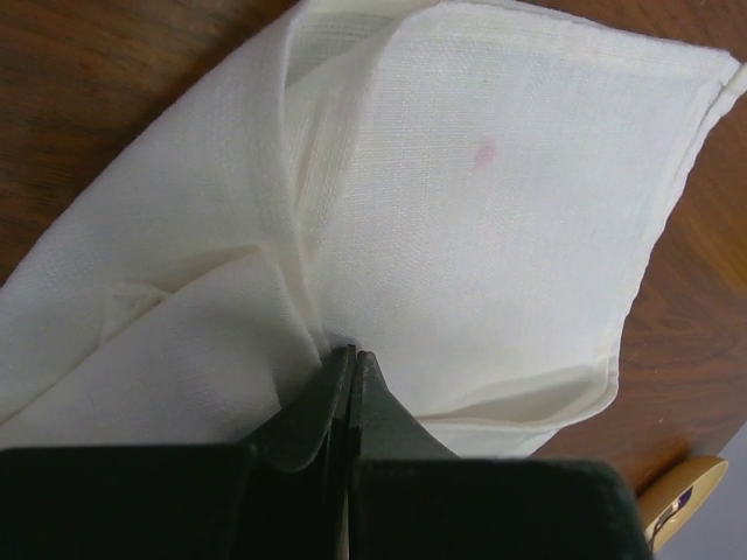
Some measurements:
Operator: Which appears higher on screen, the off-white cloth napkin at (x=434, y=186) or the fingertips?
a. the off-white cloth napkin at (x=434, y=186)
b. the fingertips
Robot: a
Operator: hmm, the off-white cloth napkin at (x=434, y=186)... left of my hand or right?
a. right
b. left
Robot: a
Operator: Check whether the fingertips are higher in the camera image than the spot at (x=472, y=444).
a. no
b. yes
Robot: b
